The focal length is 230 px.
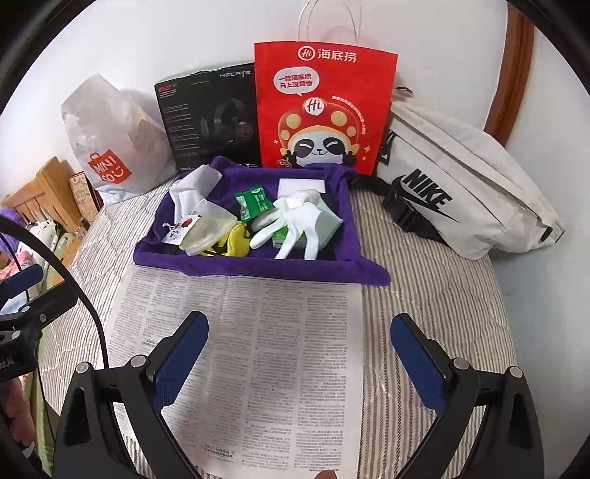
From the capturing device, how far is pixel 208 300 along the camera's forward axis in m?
0.287

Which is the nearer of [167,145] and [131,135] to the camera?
[131,135]

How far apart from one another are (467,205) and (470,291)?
14.4cm

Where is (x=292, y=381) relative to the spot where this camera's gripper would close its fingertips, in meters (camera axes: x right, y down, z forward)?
(-0.009, 0.114, 0.099)

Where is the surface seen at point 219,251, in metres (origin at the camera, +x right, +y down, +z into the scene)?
(-0.115, 0.003, 0.311)

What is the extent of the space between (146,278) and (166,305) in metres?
0.066

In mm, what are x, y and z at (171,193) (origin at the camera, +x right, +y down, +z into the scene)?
(-238, -104, 363)

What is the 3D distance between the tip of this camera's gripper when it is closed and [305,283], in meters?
0.175

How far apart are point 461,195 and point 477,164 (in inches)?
2.31

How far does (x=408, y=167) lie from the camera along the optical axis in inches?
13.52

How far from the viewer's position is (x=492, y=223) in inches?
9.80

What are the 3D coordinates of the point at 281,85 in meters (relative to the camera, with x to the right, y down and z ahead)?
(-0.030, -0.275, 0.306)

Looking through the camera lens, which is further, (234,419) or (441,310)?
(441,310)

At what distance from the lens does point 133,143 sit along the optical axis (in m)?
0.327

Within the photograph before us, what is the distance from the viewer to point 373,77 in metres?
0.273

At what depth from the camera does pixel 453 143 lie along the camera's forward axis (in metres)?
0.269

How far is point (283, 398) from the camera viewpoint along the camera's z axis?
215mm

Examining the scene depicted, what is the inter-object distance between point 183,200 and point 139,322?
0.224 meters

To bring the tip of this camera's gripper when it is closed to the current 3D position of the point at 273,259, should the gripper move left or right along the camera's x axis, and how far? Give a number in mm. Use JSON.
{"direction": "left", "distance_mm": 34}

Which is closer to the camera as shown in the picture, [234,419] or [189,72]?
[234,419]

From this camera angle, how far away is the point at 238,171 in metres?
0.409

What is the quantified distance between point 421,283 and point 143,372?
347 mm

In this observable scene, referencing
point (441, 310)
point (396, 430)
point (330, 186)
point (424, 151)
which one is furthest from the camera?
point (330, 186)

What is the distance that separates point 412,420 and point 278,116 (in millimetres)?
504

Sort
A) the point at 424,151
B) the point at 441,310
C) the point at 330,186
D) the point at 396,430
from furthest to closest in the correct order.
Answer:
the point at 330,186 > the point at 424,151 > the point at 441,310 > the point at 396,430

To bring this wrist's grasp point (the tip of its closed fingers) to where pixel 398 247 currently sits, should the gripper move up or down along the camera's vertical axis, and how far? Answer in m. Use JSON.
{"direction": "up", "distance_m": 0.041}

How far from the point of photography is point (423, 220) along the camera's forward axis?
349 mm
